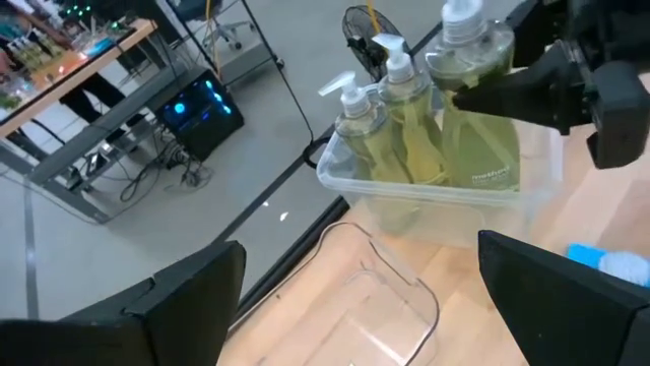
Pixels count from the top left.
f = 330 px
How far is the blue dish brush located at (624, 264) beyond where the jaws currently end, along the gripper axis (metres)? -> That'd be 0.176 m.
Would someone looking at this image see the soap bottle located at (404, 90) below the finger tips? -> No.
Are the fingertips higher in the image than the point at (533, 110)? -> No.
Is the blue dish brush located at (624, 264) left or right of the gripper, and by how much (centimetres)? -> Should be 27.7 cm right.
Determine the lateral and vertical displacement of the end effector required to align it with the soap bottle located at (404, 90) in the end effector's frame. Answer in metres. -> It's 0.074 m right and 0.031 m up in the gripper's frame.
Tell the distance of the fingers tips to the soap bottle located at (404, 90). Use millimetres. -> It's 292 mm.
